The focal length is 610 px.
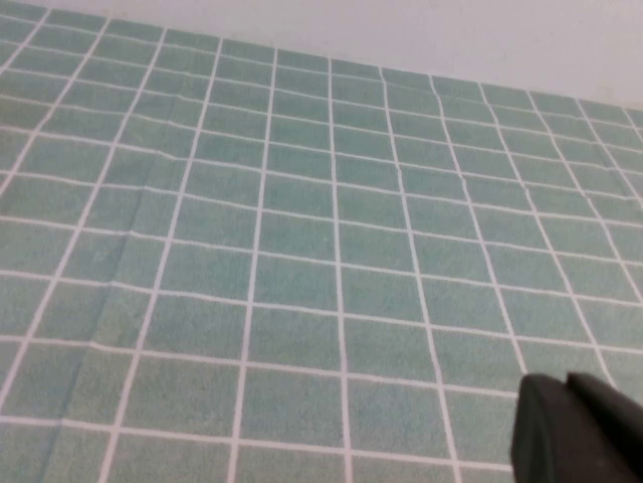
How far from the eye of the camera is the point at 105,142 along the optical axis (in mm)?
402

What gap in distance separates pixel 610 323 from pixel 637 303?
3.4 centimetres

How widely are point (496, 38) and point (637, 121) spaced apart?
6.44 inches

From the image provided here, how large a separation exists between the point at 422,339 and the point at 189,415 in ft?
0.430

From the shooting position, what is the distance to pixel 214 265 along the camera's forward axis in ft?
1.107

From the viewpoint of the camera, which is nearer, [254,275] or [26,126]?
[254,275]

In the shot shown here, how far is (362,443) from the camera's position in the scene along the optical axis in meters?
0.274

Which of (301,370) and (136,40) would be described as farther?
(136,40)

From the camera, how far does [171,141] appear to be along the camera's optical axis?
1.369 feet

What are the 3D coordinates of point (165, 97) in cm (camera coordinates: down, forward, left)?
(-11.3, 45.7, 11.1)

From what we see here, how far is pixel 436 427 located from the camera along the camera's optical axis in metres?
0.288

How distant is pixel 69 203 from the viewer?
1.154 feet

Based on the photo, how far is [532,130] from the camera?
0.528m

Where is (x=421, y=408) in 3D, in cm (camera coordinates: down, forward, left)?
(7.7, 29.5, -5.2)

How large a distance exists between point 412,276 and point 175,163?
0.171 m

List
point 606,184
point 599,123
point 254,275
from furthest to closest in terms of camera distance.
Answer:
point 599,123 > point 606,184 > point 254,275

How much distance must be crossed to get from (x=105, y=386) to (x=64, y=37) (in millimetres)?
337

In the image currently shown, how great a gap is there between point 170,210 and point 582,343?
0.828 ft

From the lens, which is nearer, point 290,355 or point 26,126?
point 290,355

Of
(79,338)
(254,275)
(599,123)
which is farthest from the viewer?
(599,123)

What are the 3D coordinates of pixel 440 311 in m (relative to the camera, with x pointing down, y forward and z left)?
(0.036, 0.346, -0.072)

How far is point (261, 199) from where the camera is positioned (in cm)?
38.9

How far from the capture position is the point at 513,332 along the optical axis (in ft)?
1.134
